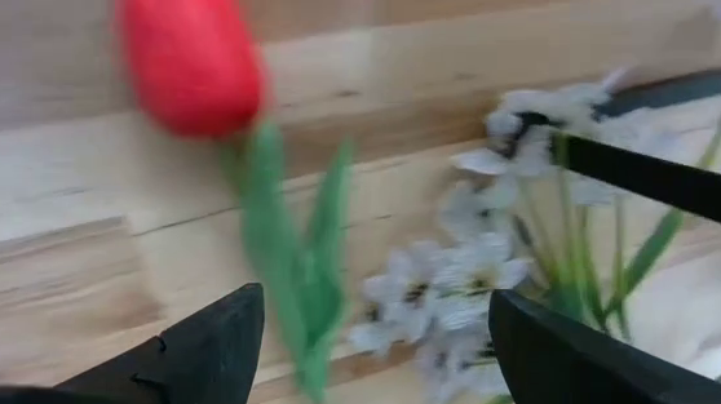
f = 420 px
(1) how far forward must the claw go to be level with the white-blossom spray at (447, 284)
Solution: 36mm
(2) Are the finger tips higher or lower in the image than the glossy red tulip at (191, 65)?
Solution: lower
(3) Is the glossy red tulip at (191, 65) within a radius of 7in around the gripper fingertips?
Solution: yes
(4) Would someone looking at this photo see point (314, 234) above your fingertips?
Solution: yes
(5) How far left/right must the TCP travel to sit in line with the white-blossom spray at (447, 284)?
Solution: 26mm to the right
